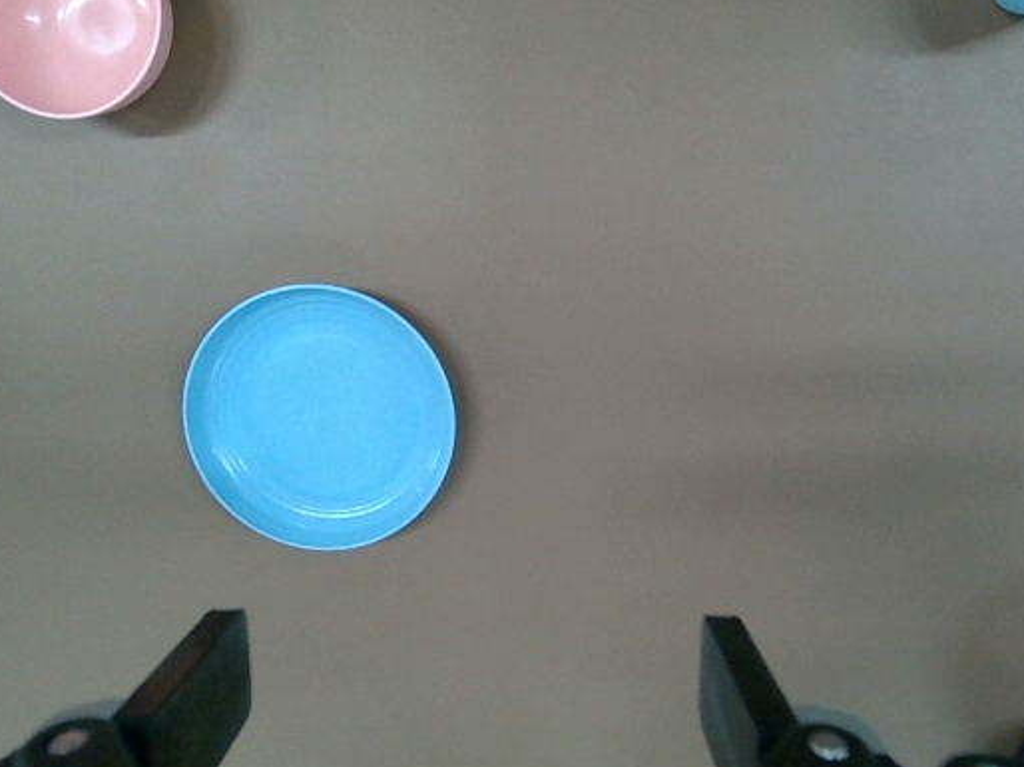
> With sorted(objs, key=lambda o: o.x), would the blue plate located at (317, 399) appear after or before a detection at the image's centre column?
before
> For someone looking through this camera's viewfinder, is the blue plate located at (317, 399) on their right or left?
left
